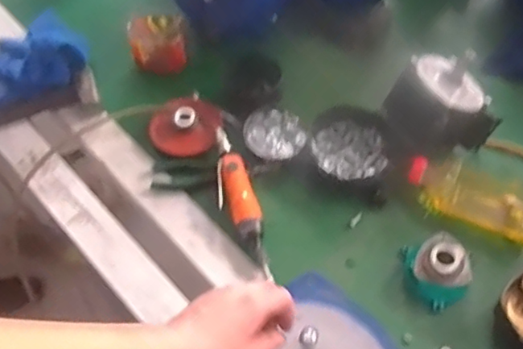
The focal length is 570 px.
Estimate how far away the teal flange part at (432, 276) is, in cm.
83.7
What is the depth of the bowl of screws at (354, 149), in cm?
92.5
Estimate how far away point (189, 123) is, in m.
0.92
